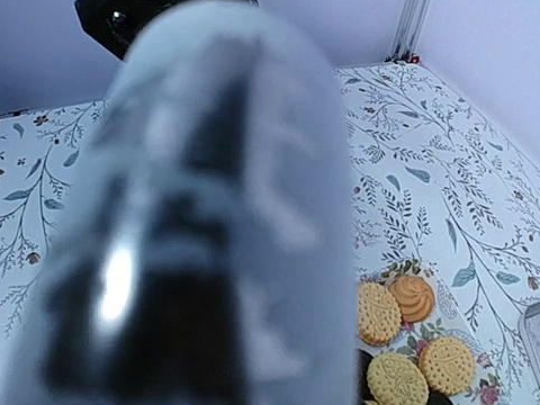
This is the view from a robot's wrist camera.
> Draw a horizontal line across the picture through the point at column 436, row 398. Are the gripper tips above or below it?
Above.
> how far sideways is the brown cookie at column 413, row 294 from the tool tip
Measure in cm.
Right by 15.0 centimeters.
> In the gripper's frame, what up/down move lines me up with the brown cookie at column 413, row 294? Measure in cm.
Down by 12.1 centimeters.
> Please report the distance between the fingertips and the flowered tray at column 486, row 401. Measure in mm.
~260 millimeters.
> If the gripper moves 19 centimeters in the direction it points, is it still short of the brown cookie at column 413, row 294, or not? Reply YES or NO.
NO.
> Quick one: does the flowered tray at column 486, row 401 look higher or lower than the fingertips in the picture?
Lower.
